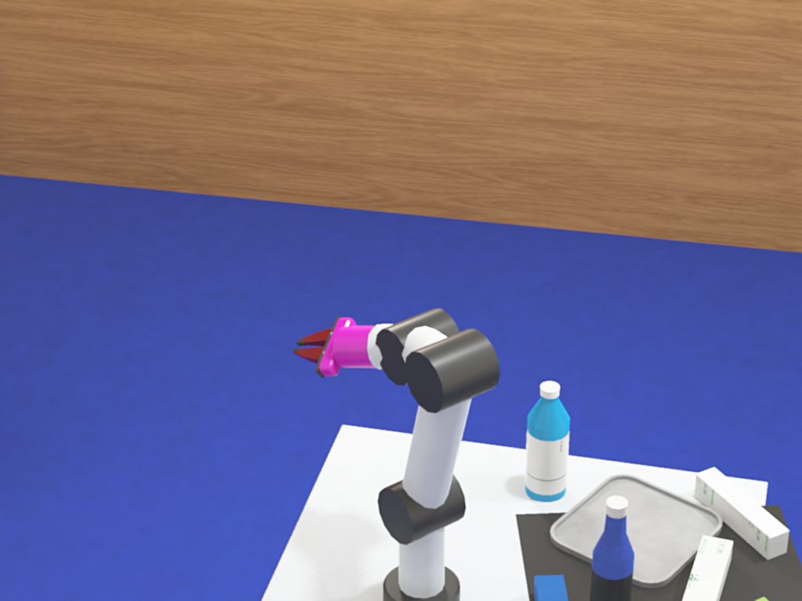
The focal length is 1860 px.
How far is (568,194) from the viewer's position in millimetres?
5284

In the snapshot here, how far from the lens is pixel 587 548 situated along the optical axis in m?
2.90

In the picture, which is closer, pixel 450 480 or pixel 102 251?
pixel 450 480

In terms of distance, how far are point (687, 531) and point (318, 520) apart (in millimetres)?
584

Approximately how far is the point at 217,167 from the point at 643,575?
2910mm

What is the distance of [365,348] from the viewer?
2.76 metres

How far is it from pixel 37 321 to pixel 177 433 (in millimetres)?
667

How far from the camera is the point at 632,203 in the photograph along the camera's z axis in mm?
5257

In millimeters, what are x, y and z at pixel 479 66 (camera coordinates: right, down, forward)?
(217, -648, 5136)

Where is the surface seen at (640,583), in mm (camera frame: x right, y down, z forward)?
(363, 429, 2820)

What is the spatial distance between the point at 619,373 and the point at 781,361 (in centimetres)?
42.3

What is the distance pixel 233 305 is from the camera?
16.401ft

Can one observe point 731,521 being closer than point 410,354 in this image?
No

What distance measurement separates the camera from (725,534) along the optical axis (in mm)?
2928

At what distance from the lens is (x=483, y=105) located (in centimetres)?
519.5

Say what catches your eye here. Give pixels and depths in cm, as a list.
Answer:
- bottle (547,447): 294.6 cm

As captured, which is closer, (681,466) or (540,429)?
(540,429)

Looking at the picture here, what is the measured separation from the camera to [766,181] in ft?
16.85
